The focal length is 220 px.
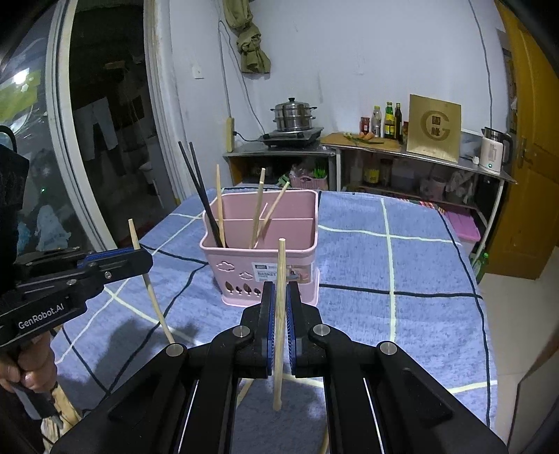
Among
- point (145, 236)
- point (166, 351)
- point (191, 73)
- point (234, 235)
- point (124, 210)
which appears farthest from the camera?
point (124, 210)

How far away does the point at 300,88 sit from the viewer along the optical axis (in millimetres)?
1320

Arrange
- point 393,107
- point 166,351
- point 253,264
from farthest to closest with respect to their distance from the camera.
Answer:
point 393,107
point 253,264
point 166,351

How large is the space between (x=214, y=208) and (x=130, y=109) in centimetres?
314.4

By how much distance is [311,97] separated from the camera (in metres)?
1.330

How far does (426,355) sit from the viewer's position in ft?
0.620

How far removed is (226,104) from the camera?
1.227m

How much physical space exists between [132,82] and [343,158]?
286.0cm

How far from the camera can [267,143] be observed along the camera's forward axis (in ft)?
4.048

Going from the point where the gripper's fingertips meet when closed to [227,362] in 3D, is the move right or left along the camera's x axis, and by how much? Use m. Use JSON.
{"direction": "left", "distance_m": 0.018}

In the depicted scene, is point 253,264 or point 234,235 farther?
point 234,235

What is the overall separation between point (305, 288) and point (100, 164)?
3.453 metres

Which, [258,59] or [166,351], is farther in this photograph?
[258,59]

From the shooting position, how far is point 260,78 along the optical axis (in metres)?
1.375

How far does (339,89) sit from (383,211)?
3.987 feet

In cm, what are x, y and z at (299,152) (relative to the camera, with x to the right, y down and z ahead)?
(11.5, -45.1, 111.4)

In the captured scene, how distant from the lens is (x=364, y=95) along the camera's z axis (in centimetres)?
115.4

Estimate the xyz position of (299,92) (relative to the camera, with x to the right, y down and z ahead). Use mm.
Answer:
(162, -1053, 1337)

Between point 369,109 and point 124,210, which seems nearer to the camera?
point 369,109

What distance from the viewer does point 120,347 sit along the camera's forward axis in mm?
239

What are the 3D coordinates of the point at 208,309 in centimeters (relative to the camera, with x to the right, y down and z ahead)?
(-10.6, 11.5, 30.3)

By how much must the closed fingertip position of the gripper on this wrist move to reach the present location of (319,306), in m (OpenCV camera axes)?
(0.058, 0.066, 0.161)

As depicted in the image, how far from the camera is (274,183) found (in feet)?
4.656

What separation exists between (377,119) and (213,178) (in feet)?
3.851

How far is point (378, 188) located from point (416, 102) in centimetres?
68.3

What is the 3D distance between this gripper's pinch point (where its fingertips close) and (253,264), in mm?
131

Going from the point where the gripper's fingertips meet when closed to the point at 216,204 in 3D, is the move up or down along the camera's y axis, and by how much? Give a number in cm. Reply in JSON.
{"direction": "up", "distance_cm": 8.0}
